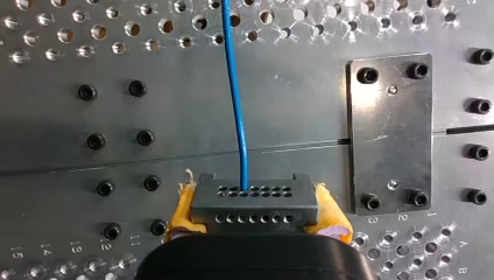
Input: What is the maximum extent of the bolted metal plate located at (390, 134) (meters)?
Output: 0.100
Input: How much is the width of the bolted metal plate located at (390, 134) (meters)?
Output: 0.051
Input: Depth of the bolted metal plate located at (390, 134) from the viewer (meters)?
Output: 0.222
